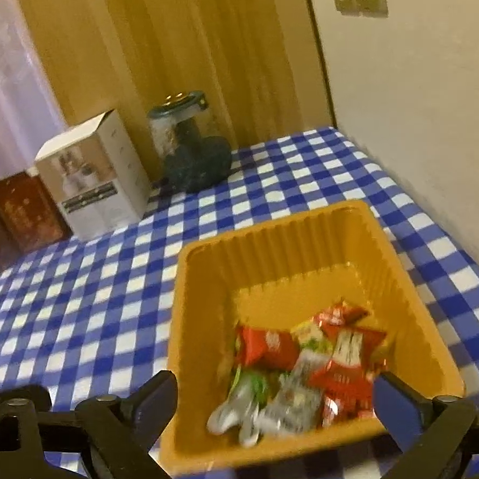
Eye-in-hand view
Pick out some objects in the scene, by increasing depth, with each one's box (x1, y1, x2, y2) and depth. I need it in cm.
- red snack packet: [322, 394, 374, 427], 29.7 cm
- red snack packet: [307, 360, 372, 403], 30.1 cm
- red snack packet: [331, 327, 387, 377], 30.8 cm
- red snack packet: [236, 325, 299, 371], 34.2 cm
- red snack packet: [313, 299, 368, 330], 37.7 cm
- yellow plastic basket: [160, 201, 464, 474], 46.0 cm
- white cardboard box: [35, 110, 152, 241], 60.1 cm

